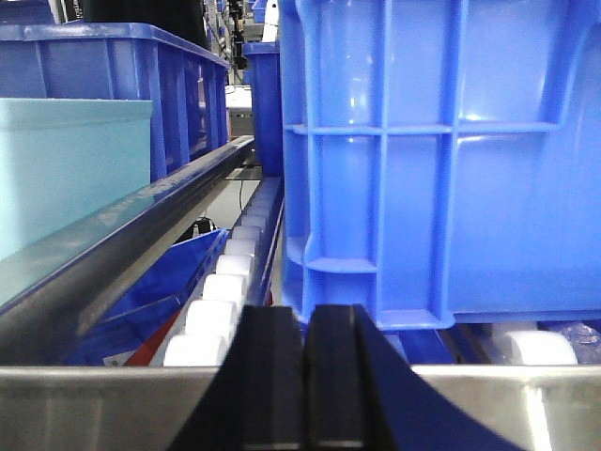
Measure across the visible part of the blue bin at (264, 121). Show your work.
Physical span ~ 18.5 cm
Edges: (261, 42), (266, 174)
Span in the image = sqrt((266 - 261)**2 + (174 - 42)**2) = 132 px
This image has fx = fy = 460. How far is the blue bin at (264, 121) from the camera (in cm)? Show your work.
Depth = focal length * physical span / span in the image = 460 * 18.5 / 132 = 64.5 cm
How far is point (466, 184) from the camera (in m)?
0.217
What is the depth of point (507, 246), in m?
0.231
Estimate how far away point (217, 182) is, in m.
0.628
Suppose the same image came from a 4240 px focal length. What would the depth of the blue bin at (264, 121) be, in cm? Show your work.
Depth = focal length * physical span / span in the image = 4240 * 18.5 / 132 = 594.2 cm
